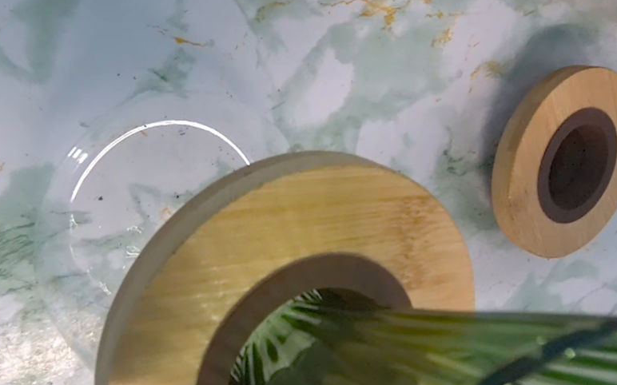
1. How far away from the viewer does the point at (111, 364) sit in inches? Format: JSON
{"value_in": 4.1}
2. Which is closest to the camera between the point at (388, 61) and the point at (47, 252)? Format: JSON
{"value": "point at (47, 252)"}
3. Is it the case that the point at (233, 368) is closer to the camera than the point at (344, 47)? Format: JSON
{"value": true}
4. which one closer to camera, the point at (308, 206) or the point at (63, 376)? Format: JSON
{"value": "point at (308, 206)"}
5. Say how far the point at (63, 376) is from the point at (233, 368). Use inches. Format: JSON
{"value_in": 5.7}
